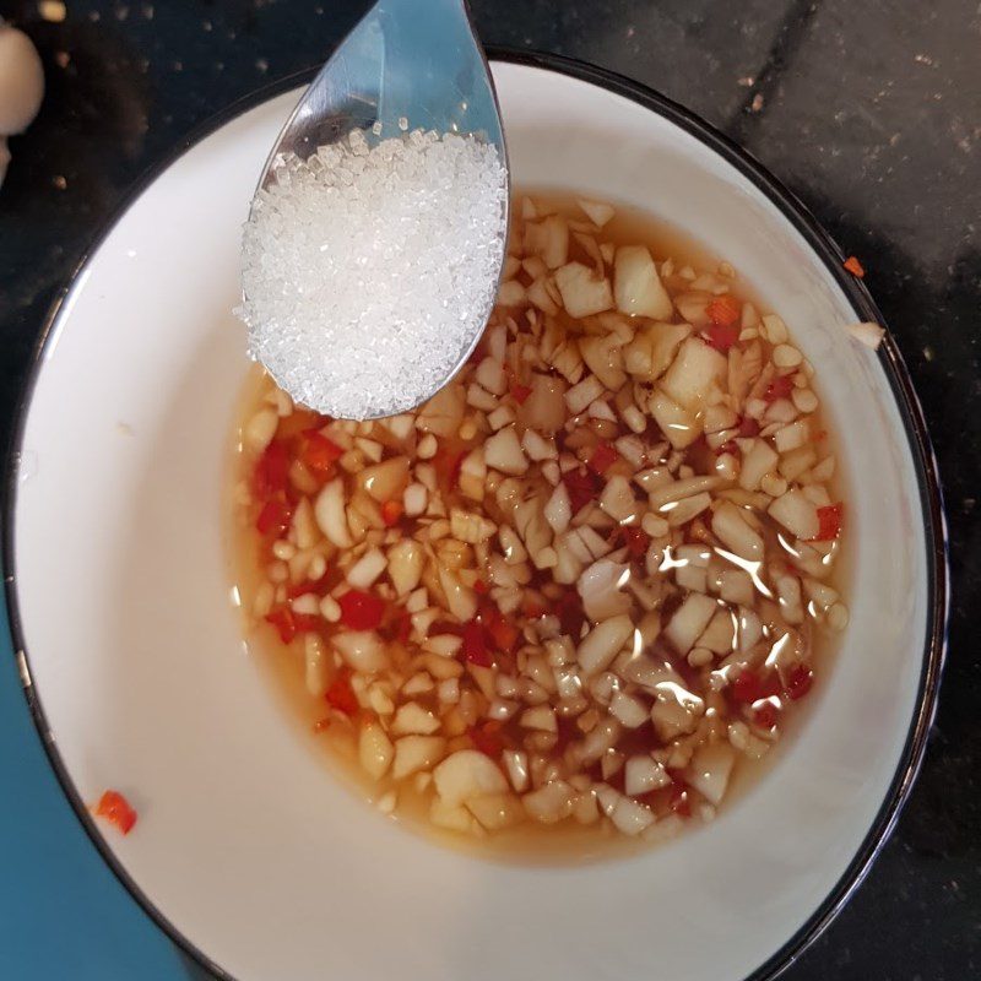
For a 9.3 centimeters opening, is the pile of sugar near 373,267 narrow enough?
yes
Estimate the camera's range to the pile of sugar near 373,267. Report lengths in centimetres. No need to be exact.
20 centimeters
